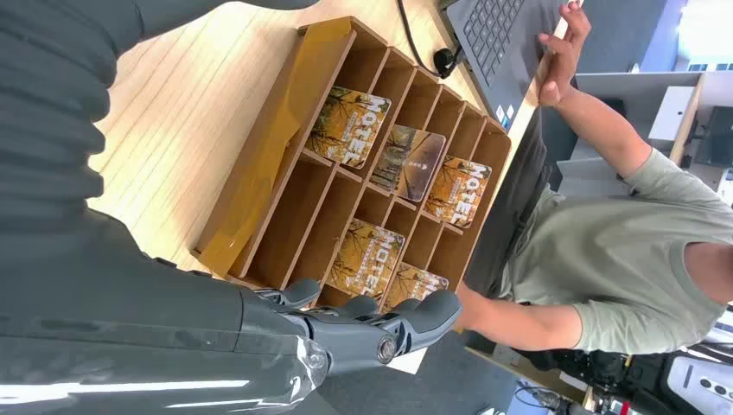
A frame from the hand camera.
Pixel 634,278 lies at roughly 0.703 meters from the camera.
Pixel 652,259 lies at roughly 0.700 meters from the camera.
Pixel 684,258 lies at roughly 0.676 meters from the camera.
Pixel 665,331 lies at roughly 0.653 meters from the camera.
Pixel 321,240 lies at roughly 0.305 meters from the camera.
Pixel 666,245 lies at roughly 0.693 meters from the camera.
